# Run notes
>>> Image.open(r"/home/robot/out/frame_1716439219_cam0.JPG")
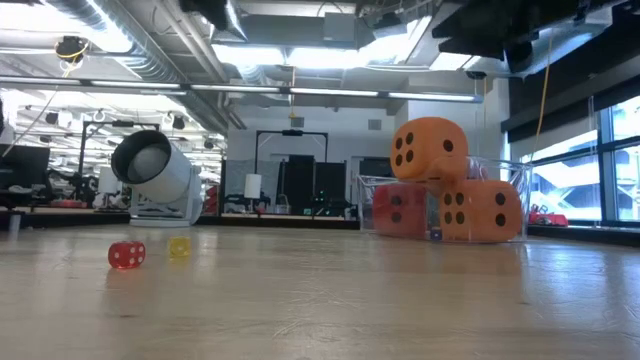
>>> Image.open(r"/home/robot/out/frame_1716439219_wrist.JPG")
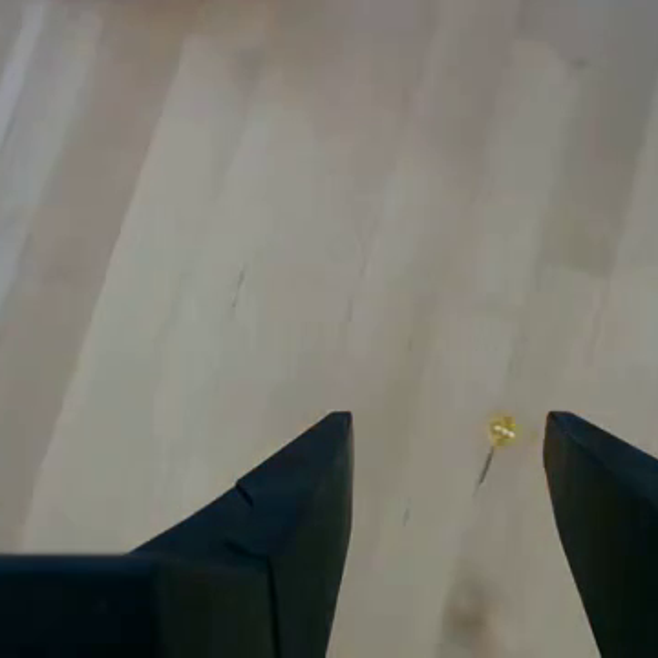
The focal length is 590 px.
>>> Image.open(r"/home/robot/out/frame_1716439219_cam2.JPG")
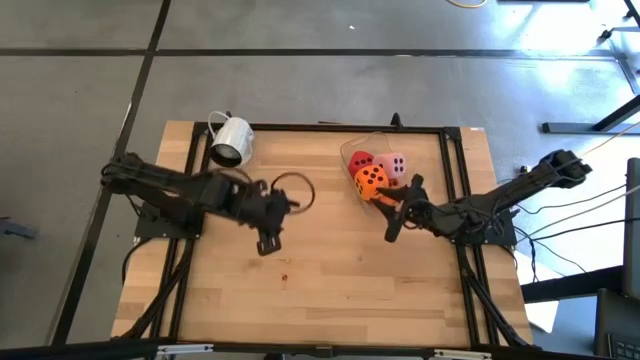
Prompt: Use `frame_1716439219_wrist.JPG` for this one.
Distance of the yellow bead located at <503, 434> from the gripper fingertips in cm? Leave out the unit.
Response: 26.6

